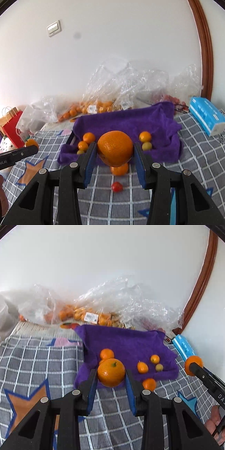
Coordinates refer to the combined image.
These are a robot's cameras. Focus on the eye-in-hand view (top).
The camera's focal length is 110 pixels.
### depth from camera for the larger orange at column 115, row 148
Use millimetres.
98 millimetres

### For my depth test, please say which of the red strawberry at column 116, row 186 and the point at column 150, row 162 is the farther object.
the red strawberry at column 116, row 186

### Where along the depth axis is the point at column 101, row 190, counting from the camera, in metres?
0.194 metres

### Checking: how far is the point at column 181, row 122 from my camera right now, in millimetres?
319 millimetres

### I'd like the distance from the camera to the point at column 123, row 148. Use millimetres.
98 millimetres

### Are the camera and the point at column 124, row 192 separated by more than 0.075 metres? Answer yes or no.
yes

